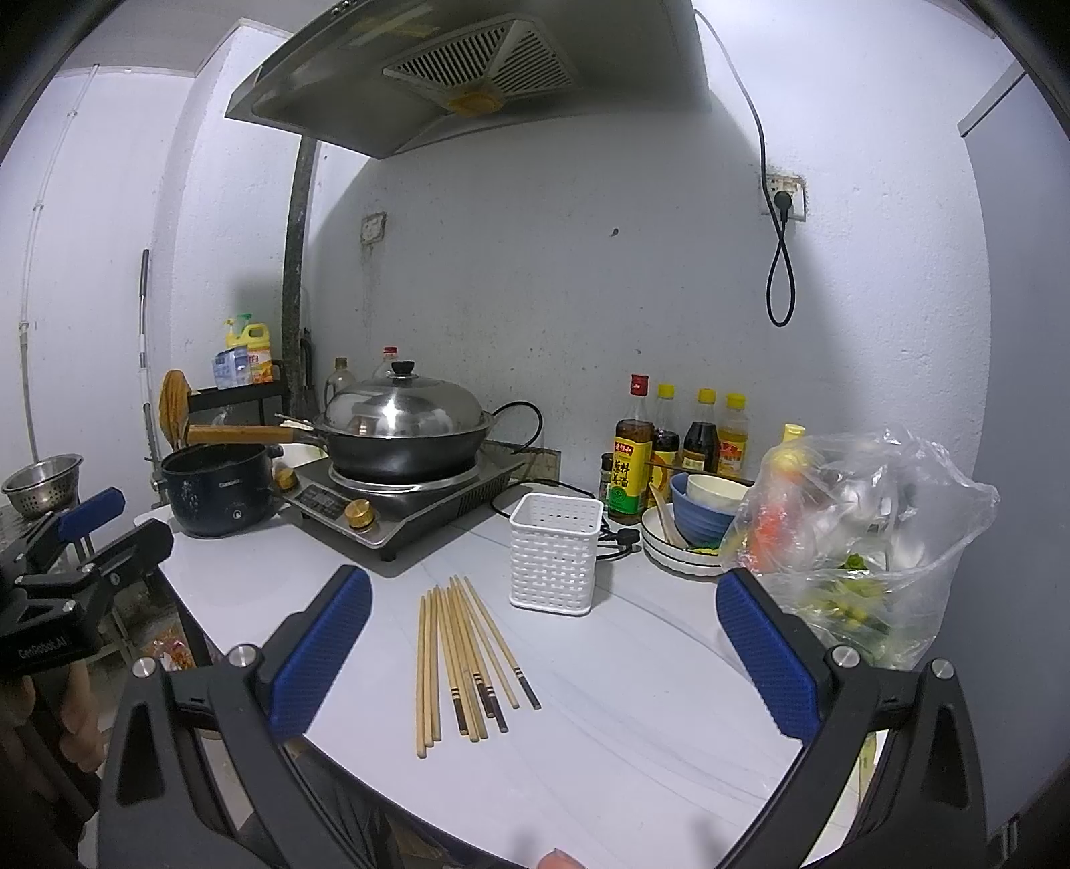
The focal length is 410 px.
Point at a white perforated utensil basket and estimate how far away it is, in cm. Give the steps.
Location: (548, 571)
Endpoints: (511, 548), (595, 558)
Span in pixels = sqrt((595 - 511)**2 + (558 - 548)**2) = 85 px
Real span ~ 9.6 cm
Distance = focal length * real span / span in pixels = 410 * 9.6 / 85 = 46.3 cm
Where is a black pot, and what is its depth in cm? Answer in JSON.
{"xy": [217, 486], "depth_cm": 52.0}
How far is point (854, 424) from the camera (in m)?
0.604
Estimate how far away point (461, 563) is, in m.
0.571
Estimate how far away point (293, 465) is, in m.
0.742
